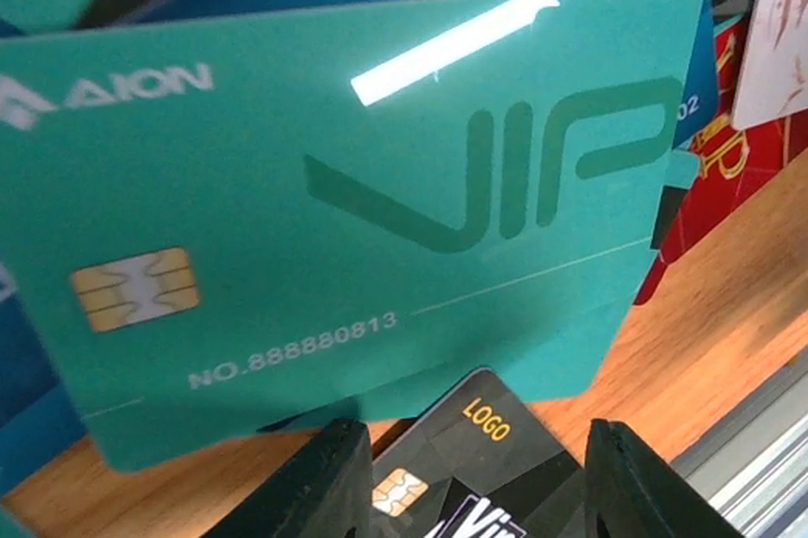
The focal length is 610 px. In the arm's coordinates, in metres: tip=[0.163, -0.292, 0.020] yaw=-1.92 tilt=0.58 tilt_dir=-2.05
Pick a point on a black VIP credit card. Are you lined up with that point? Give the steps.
Black VIP credit card: pixel (476, 495)
Where the gripper would land: (443, 409)
Gap right in the picture: about 0.007 m
Gap up in the picture: about -0.028 m
Picture right, in the arm's axes = (cos(yaw), sin(yaw)) = (cos(-1.92), sin(-1.92)) = (-0.342, -0.940)
Picture up, in the arm's axes = (-sin(yaw), cos(yaw)) = (0.940, -0.342)
Move = gap right * picture right + gap up * picture up = 0.007 * (-0.342, -0.940) + (-0.028) * (0.940, -0.342) = (-0.029, 0.003) m
New position = tip + move = (0.163, -0.292) + (-0.029, 0.003) = (0.134, -0.289) m
Length of the move = sqrt((-0.029)^2 + 0.003^2) = 0.029 m
Lined up (within 0.02 m)? 0.029 >= 0.02, so no
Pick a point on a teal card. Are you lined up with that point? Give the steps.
Teal card: pixel (273, 216)
Where the gripper would land: (443, 409)
Gap right in the picture: about -0.023 m
Gap up in the picture: about 0.045 m
Picture right, in the arm's axes = (cos(yaw), sin(yaw)) = (cos(-1.92), sin(-1.92)) = (-0.342, -0.940)
Picture up, in the arm's axes = (-sin(yaw), cos(yaw)) = (0.940, -0.342)
Move = gap right * picture right + gap up * picture up = -0.023 * (-0.342, -0.940) + 0.045 * (0.940, -0.342) = (0.050, 0.006) m
New position = tip + move = (0.163, -0.292) + (0.050, 0.006) = (0.213, -0.286) m
Length of the move = sqrt(0.050^2 + 0.006^2) = 0.050 m
Lined up (within 0.02 m)? 0.050 >= 0.02, so no
